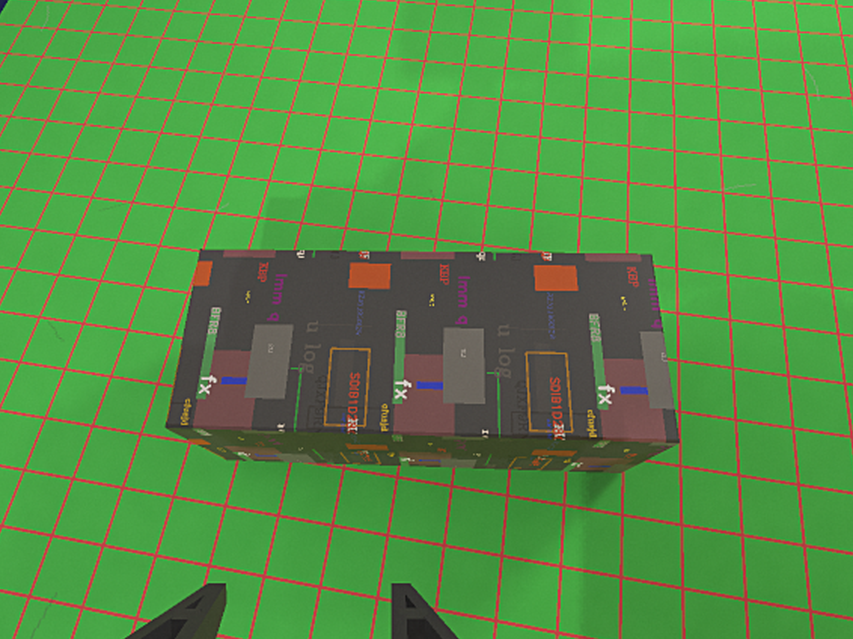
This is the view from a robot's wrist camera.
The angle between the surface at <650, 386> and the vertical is 90°.
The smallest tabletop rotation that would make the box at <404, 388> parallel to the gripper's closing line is 2°.
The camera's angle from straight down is 22°.
